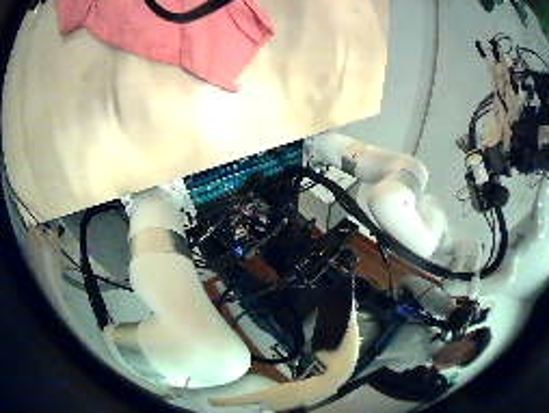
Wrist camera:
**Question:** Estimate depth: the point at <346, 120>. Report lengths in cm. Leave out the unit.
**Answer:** 42.4

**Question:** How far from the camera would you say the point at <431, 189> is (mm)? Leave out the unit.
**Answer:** 870

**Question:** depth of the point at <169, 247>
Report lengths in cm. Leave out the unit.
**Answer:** 21.2

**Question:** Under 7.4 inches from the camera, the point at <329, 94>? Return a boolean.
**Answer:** false

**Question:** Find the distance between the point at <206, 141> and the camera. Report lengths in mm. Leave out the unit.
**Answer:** 250

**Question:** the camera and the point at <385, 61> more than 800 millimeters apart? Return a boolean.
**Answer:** false

